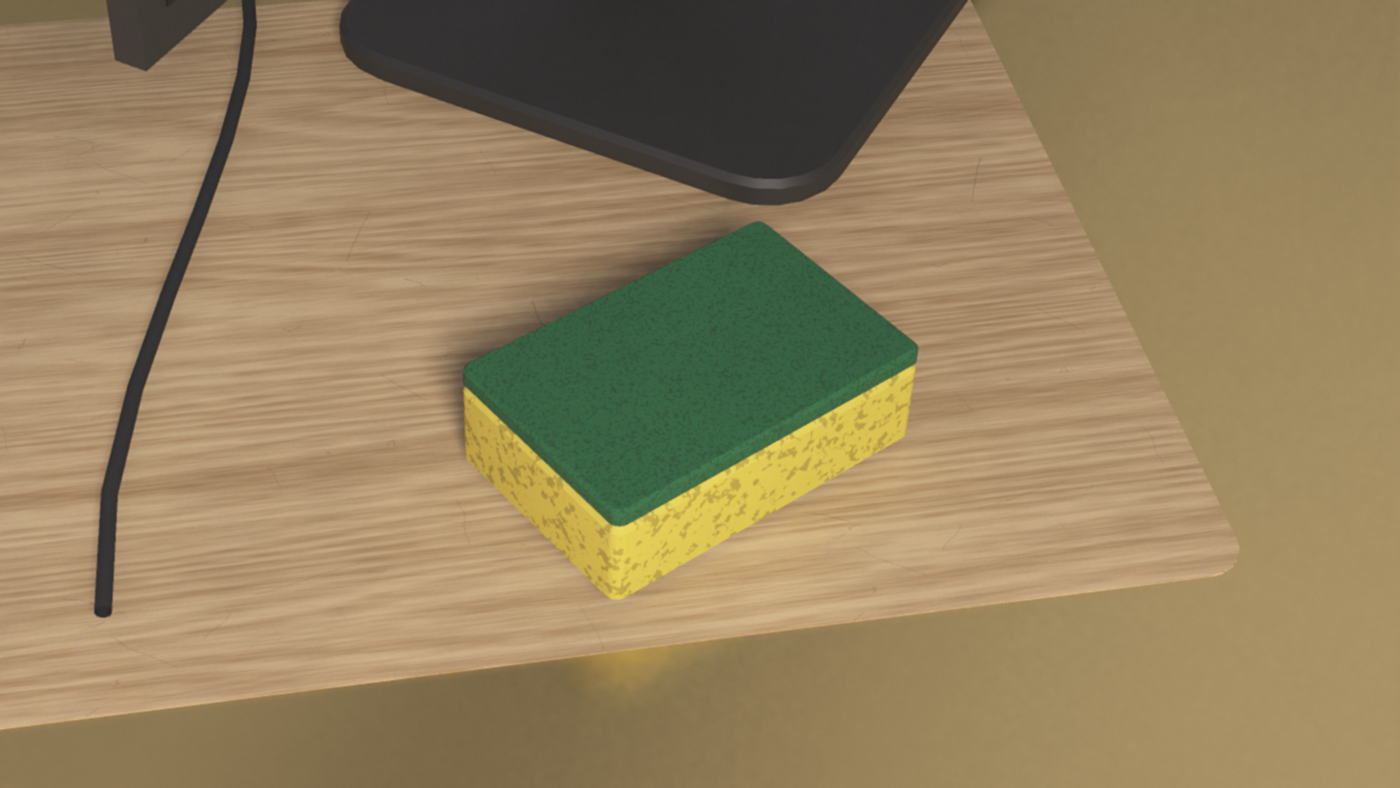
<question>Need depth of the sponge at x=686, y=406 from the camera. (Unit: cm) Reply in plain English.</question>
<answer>The camera sees the sponge at x=686, y=406 at a depth of 60 cm.</answer>
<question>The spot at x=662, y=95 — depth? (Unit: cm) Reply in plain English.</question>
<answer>Looking through the camera, the spot at x=662, y=95 is about 73 cm away.</answer>
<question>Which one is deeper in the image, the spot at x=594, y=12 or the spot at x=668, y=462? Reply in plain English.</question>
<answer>Depth comparison of the spot at x=668, y=462 and the spot at x=594, y=12: the farther is the spot at x=594, y=12.</answer>
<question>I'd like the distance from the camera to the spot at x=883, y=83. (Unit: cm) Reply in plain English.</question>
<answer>Judging by eye, the spot at x=883, y=83 is 74 cm from the camera.</answer>
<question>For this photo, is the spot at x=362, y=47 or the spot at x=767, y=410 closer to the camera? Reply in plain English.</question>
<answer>In this photo, of the spot at x=362, y=47 and the spot at x=767, y=410, the one closer to the camera is the spot at x=767, y=410.</answer>
